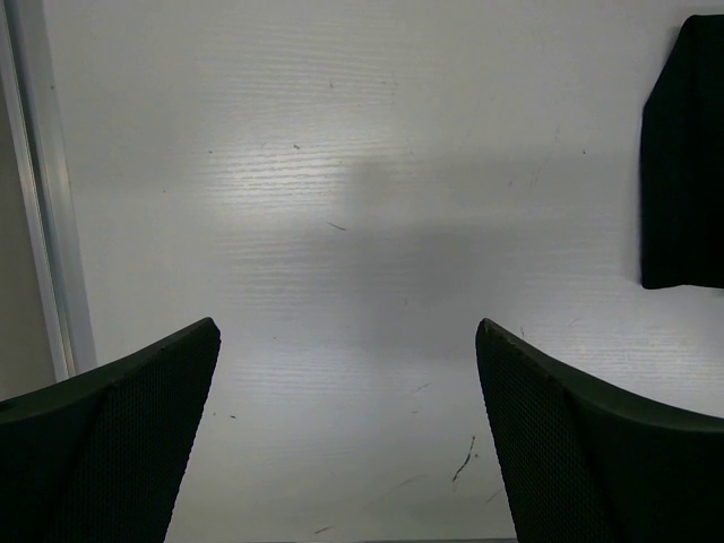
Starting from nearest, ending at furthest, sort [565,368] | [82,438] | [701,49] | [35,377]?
1. [82,438]
2. [565,368]
3. [701,49]
4. [35,377]

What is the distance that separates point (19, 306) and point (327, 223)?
0.747ft

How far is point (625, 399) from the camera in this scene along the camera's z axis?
0.082 meters

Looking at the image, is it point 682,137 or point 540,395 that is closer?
point 540,395

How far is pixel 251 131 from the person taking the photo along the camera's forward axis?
280mm

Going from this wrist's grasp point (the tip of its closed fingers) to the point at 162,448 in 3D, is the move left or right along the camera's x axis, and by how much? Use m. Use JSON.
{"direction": "left", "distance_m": 0.043}

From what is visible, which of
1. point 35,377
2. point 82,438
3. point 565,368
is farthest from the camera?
point 35,377

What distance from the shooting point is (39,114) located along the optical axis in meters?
0.282

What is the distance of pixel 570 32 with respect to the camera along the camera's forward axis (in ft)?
0.879

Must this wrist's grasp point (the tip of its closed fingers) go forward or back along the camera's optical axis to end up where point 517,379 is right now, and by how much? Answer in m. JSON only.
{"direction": "back", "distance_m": 0.042}

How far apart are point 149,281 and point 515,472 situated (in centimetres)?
26.8

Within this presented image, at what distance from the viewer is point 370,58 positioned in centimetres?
27.1

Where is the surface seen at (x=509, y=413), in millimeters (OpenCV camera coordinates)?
(38, 35, 113)

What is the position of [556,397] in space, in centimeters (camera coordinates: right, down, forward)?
(3.8, 2.4, 8.7)

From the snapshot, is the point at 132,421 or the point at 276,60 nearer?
the point at 132,421

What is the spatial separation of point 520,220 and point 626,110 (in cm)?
9.3

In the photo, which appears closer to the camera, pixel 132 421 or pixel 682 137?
pixel 132 421

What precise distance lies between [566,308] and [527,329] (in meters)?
0.030

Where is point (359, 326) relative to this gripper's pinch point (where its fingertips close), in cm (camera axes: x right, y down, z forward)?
(0.4, 1.8, 15.7)

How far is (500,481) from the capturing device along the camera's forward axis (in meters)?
0.331

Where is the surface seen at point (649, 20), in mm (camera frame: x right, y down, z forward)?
(175, -155, 267)

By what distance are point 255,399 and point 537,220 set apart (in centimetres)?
23.1

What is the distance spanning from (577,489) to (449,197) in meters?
0.229

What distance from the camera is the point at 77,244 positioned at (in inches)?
11.65

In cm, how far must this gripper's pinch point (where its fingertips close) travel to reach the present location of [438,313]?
16.6

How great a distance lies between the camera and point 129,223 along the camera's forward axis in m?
0.292

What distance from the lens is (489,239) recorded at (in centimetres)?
29.4
